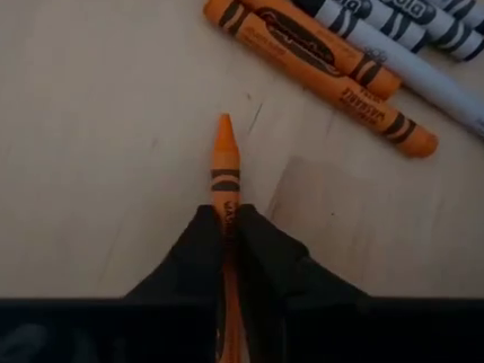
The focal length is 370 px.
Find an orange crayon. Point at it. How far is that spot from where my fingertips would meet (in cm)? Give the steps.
Where the fingertips would meet: pixel (232, 227), depth: about 11.0 cm
Orange crayon: pixel (335, 87), depth: about 9.6 cm
Forward = object depth - fingertip depth = 9.6 - 11.0 = -1.4 cm
Right of the fingertips: about 2.6 cm
Down from the fingertips: about -3.9 cm
Total distance = sqrt(forward^2 + right^2 + down^2) = sqrt((-1.4)^2 + 2.6^2 + (-3.9)^2) = 4.9 cm
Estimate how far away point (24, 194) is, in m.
0.096
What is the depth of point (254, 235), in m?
0.084
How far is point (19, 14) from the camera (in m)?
0.099
